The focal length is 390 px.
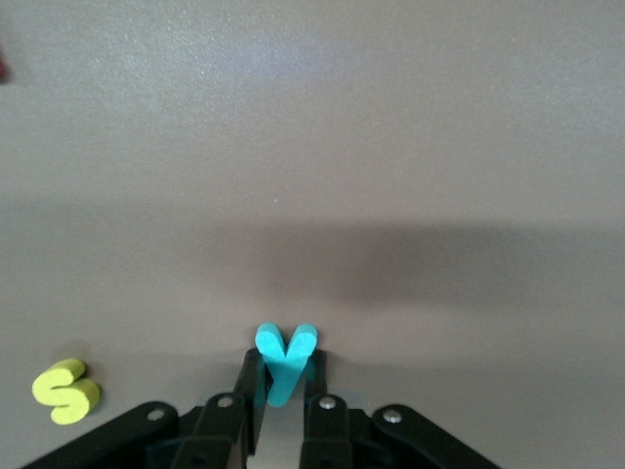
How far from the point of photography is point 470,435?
0.533 feet

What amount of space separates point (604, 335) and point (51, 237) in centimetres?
22.3

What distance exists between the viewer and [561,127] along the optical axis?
13.8 centimetres

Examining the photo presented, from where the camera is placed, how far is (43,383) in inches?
6.13

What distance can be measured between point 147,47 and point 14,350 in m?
0.14

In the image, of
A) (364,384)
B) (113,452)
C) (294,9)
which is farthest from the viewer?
(364,384)

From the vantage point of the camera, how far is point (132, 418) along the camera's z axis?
0.11 meters

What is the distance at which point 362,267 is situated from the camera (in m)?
0.15

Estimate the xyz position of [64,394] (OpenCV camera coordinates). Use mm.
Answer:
(-100, 65, 155)

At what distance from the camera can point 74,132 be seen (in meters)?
0.14

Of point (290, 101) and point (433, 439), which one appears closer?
point (433, 439)

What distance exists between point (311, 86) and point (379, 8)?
3.5 cm

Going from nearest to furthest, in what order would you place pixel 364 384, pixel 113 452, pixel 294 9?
pixel 113 452 < pixel 294 9 < pixel 364 384

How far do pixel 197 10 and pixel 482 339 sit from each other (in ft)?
0.54

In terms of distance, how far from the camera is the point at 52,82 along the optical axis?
0.14 meters

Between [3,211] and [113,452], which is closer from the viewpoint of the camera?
[113,452]

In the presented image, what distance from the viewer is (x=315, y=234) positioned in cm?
14.8

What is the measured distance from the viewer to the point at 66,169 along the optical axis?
0.15 metres

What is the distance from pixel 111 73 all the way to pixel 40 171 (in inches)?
1.85

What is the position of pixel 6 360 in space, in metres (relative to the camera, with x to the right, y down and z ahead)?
(-0.129, 0.053, 0.162)

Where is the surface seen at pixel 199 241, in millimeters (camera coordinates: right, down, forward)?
(-44, 3, 150)

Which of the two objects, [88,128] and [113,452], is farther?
[88,128]

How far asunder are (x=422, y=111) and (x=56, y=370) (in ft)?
0.58
